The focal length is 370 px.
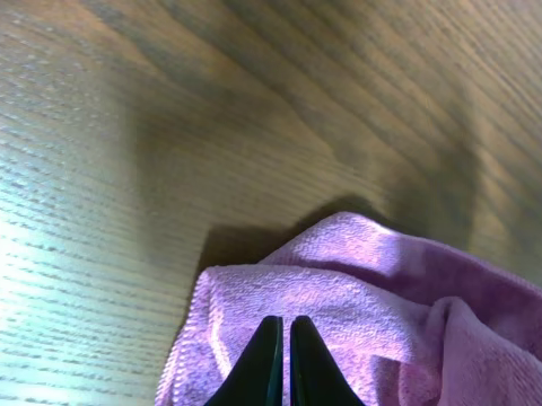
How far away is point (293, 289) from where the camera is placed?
0.164m

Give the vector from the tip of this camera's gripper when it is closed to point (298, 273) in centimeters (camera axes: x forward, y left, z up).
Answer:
(7.0, -1.0, 0.2)

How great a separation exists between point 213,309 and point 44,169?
83mm

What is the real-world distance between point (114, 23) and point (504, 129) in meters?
0.224

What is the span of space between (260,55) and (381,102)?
68 millimetres

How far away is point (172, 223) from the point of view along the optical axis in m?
0.153

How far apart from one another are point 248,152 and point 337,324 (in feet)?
0.292

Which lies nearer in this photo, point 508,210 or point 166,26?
point 166,26

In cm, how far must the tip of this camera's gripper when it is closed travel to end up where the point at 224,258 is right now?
7.5

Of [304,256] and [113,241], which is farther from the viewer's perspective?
[304,256]

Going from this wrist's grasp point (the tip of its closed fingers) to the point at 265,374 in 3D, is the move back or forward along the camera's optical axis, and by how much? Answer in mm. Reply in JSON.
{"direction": "back", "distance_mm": 31}

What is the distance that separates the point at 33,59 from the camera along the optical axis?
0.123m

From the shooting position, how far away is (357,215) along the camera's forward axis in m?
0.183

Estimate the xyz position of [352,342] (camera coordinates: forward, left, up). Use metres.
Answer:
(0.172, -0.039, -0.066)

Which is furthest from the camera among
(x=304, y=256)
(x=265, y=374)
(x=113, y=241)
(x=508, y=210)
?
(x=508, y=210)

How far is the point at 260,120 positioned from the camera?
6.28 inches

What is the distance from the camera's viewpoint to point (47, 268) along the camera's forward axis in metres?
0.138

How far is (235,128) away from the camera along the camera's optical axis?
15.6cm

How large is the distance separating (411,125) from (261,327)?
15.2cm

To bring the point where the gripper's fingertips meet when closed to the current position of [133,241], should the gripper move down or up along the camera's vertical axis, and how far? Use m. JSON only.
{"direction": "up", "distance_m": 0.018}

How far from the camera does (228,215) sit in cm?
16.3

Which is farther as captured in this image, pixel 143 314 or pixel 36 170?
pixel 143 314

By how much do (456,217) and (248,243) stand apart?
0.137 metres

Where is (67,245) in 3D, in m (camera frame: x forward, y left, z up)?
(0.139, 0.076, -0.016)

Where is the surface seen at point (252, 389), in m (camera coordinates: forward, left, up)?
(0.059, 0.003, -0.030)

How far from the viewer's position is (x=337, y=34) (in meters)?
0.166

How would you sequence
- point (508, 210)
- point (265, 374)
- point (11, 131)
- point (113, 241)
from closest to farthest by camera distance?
point (265, 374) < point (11, 131) < point (113, 241) < point (508, 210)
